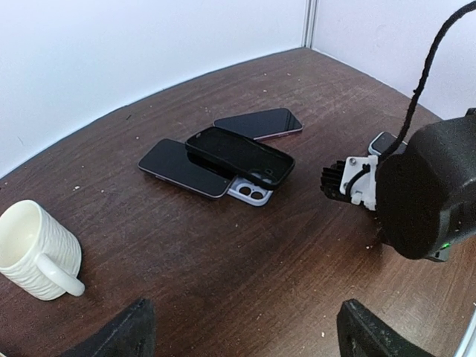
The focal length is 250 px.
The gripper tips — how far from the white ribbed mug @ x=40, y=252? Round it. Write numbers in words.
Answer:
nine inches
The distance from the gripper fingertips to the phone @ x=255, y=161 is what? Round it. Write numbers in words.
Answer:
ten inches
